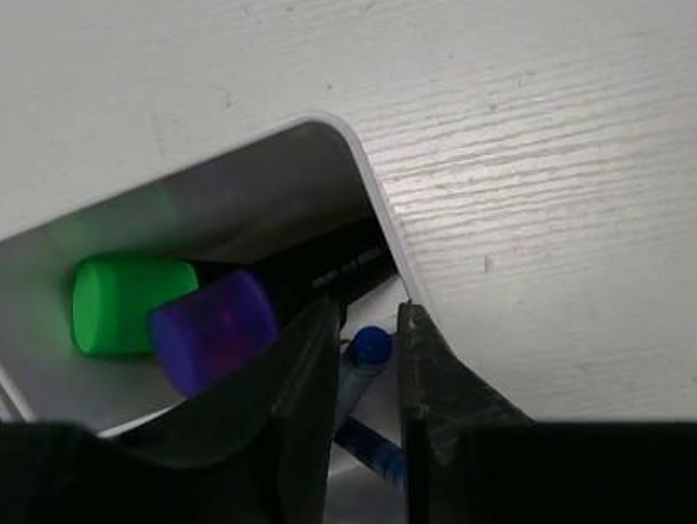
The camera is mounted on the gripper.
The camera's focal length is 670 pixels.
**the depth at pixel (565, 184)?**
25.8 cm

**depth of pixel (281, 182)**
17.0 cm

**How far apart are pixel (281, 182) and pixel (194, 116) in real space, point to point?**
12.9 cm

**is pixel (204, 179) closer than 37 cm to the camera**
Yes

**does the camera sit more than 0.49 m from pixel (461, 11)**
No

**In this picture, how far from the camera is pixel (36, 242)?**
15.4 cm

